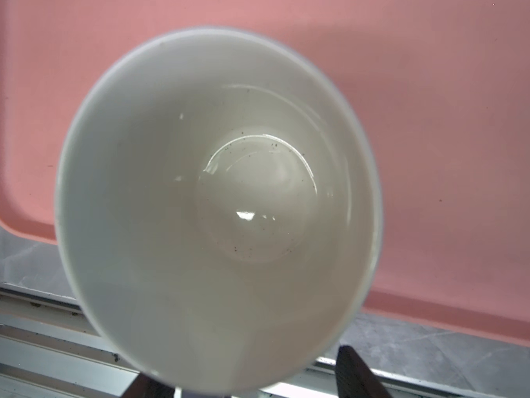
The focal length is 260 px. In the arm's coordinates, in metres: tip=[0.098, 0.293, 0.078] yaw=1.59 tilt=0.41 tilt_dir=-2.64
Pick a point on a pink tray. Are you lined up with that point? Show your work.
Pink tray: pixel (489, 77)
Spot straight below the gripper: (278, 286)
Offset right in the picture ~ 0.103 m
Offset up in the picture ~ 0.106 m
Picture right, in the arm's axes = (cos(yaw), sin(yaw)) = (cos(1.59), sin(1.59)) = (-0.019, 1.000)
Picture up, in the arm's axes = (-sin(yaw), cos(yaw)) = (-1.000, -0.019)
Move = offset right * picture right + offset up * picture up = 0.103 * (-0.019, 1.000) + 0.106 * (-1.000, -0.019) = (-0.108, 0.101) m
Goal = tip + move = (0.098, 0.293) + (-0.108, 0.101) = (-0.010, 0.394) m
Length of the move = sqrt((-0.108)**2 + 0.101**2) = 0.148 m
Lined up (within 0.02 m)? 0.148 >= 0.02, so no
